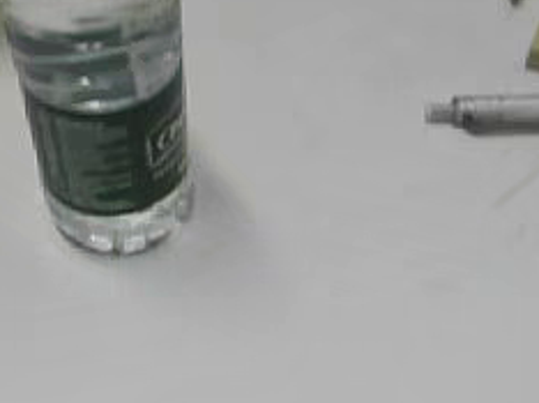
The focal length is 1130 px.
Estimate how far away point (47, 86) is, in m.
0.37
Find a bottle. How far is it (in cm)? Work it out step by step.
Position in the image: (93, 5)
Opposite edges: (14, 57), (180, 48)
Span in pixels = sqrt((180 - 14)^2 + (57 - 48)^2) = 166 px
Physical span ≈ 5.5 cm
Distance from the camera = focal length * physical span / span in pixels = 1130 * 5.5 / 166 = 37.4 cm
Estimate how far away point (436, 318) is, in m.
0.42
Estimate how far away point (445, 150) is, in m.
0.46
